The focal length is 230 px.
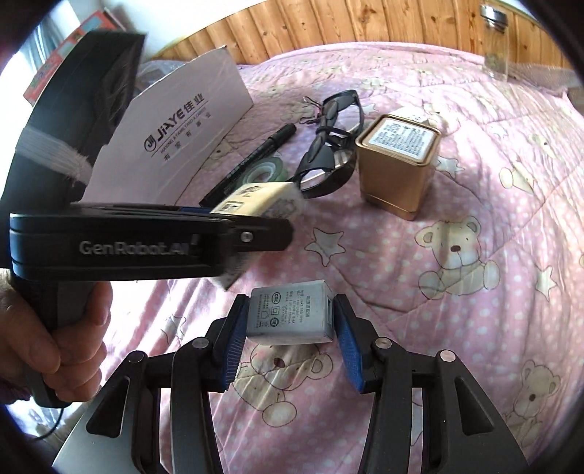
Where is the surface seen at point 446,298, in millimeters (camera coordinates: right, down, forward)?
(90, 32, 104)

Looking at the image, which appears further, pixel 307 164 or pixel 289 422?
pixel 307 164

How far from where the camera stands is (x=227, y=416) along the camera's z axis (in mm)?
104

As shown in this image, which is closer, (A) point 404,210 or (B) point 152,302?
(A) point 404,210

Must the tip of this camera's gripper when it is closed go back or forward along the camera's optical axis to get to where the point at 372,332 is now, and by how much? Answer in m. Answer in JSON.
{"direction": "back", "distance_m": 0.046}

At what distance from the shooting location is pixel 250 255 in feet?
0.392

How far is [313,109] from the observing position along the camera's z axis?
25.4 cm

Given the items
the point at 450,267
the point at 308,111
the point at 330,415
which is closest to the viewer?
the point at 330,415

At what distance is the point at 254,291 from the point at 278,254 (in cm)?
4.3

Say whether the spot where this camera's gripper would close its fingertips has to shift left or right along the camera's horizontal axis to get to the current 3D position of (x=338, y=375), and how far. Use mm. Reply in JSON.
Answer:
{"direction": "right", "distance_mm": 25}

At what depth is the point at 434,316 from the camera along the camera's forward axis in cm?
10.1

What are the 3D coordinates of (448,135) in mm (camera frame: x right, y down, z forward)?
(160, -106, 165)

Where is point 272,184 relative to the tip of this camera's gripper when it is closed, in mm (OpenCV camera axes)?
(-12, -73, 10)

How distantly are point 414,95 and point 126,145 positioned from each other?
344 millimetres

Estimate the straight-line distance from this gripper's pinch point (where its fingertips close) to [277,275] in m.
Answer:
0.024

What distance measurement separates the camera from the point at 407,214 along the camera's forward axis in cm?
13.6

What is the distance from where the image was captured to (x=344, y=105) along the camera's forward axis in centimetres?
18.2

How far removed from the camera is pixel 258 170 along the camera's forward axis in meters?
0.202

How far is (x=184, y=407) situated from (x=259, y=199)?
0.362 ft

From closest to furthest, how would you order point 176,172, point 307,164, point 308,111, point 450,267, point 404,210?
point 450,267, point 404,210, point 307,164, point 176,172, point 308,111

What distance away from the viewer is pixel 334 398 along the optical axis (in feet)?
0.309

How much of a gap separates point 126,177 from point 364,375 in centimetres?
23.7

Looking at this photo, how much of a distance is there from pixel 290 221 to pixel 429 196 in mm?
104

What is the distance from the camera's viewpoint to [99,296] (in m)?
0.080

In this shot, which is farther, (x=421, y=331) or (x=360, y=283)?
(x=360, y=283)

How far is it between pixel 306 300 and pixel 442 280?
3.25 inches

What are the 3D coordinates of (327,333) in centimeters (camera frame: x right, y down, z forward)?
(1.8, 4.3, 9.7)
